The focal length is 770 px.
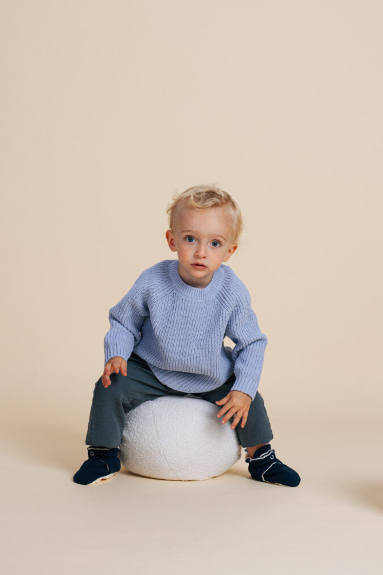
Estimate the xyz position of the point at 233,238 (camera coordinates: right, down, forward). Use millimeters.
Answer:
(171, -201, 3154)

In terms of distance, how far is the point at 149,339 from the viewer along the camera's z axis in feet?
10.8

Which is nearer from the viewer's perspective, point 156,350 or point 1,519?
point 1,519

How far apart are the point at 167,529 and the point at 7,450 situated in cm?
130

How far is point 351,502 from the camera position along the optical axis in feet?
9.13

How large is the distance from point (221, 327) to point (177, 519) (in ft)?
2.89

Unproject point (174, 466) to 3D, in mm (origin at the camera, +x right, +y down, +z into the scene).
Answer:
(-67, 710, 3035)

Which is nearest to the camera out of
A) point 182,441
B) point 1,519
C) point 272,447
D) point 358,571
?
point 358,571

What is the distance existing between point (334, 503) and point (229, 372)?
2.40 ft

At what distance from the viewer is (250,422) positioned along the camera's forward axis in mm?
3165

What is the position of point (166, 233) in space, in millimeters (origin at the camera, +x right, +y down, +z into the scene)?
(-104, -225, 3216)

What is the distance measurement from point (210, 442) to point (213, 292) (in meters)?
0.62

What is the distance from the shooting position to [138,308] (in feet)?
10.6

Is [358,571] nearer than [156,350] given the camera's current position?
Yes

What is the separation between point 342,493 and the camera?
2.91 metres

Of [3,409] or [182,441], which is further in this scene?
[3,409]

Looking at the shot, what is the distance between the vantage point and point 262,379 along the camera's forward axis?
4.84 meters

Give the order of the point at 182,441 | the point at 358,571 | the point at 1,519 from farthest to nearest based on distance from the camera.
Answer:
the point at 182,441
the point at 1,519
the point at 358,571

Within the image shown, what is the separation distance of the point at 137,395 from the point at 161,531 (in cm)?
81

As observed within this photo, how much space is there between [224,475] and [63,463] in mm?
695

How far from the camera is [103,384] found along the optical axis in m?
3.13

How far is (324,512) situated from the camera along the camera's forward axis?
2.66m

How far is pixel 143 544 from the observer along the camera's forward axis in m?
2.29
